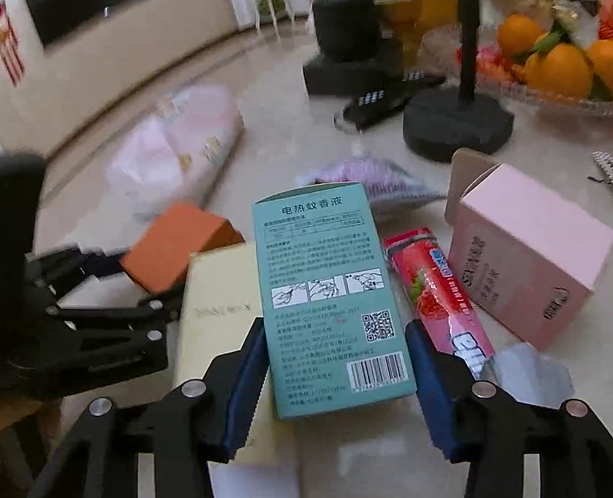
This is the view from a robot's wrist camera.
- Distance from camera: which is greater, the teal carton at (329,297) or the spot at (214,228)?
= spot at (214,228)
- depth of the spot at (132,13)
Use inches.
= 77
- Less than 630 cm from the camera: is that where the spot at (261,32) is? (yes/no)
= Yes.
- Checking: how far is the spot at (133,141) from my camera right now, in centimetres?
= 26
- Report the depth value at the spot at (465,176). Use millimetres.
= 175
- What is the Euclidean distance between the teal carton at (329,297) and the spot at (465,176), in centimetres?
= 12
